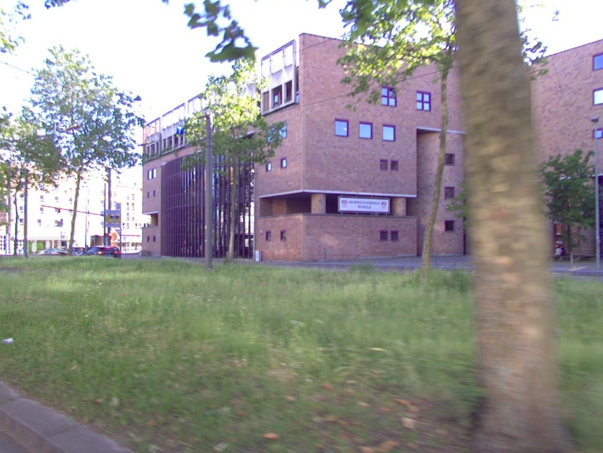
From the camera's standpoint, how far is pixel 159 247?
64.1m

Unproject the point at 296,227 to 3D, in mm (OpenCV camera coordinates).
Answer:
(-440, 102, 40236)

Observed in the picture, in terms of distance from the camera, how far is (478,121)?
100 inches

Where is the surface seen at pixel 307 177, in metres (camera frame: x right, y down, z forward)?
(0.49, -4.17, 40.03)

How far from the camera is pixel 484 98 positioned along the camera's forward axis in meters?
2.52

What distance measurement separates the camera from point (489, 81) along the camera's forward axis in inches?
97.9

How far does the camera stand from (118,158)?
101 ft

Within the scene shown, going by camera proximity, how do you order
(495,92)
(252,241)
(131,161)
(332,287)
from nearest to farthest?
1. (495,92)
2. (332,287)
3. (131,161)
4. (252,241)

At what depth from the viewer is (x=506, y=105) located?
246 cm

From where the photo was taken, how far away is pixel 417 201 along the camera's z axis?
46843 mm

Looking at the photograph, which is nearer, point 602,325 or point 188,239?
point 602,325

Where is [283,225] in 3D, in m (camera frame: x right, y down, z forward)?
(-1.68, -0.13, 41.71)

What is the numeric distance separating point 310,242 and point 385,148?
11785 mm

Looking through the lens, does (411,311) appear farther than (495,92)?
Yes

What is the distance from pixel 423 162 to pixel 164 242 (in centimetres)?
3273

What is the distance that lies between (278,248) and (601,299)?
3428 centimetres

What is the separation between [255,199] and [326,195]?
25.4 feet

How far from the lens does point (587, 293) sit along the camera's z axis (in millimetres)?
10633

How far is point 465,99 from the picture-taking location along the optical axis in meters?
2.78

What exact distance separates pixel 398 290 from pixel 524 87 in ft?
30.1

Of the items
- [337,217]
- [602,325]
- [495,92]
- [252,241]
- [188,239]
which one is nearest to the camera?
[495,92]

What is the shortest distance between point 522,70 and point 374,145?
41.4 meters

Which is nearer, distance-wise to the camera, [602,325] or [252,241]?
[602,325]
